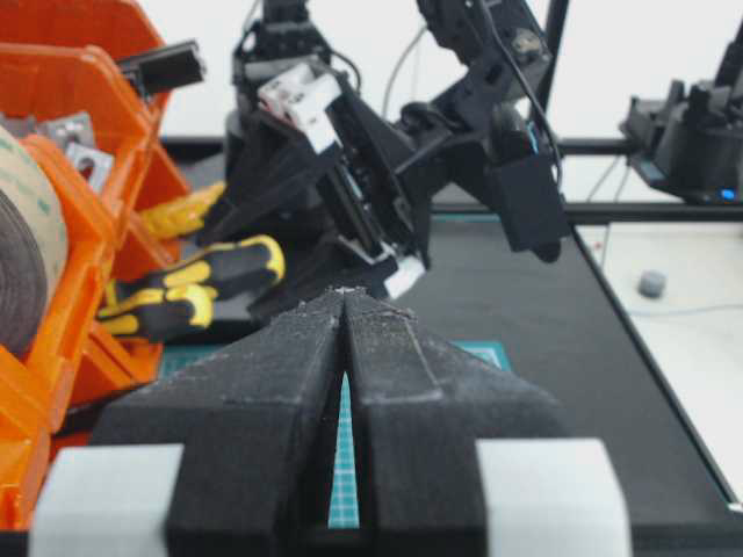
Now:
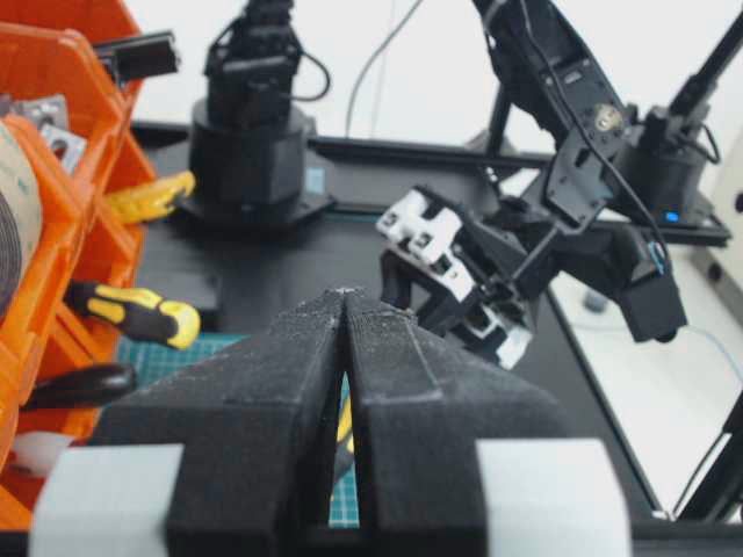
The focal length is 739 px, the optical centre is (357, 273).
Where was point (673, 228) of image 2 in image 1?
[728, 205]
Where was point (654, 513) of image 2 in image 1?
[730, 506]
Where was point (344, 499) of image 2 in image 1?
hidden
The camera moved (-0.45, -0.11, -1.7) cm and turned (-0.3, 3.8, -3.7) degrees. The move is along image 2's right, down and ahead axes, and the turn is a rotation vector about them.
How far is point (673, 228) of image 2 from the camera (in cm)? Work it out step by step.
Match in image 1: (728, 205)
Lens distortion: small
Without the rotation = (728, 205) rotated by (0.3, -3.8, 3.7) degrees = (672, 225)
Disparity in y = 225 - 228 = -3 px, too small to triangulate
Estimated depth ≈ 84.3 cm
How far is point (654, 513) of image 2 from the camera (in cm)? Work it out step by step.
Match in image 1: (730, 506)
Lens distortion: small
Without the rotation = (730, 506) rotated by (0.3, -3.8, 3.7) degrees = (655, 516)
Disparity in y = 516 - 513 = 3 px, too small to triangulate
Estimated depth ≈ 51.3 cm
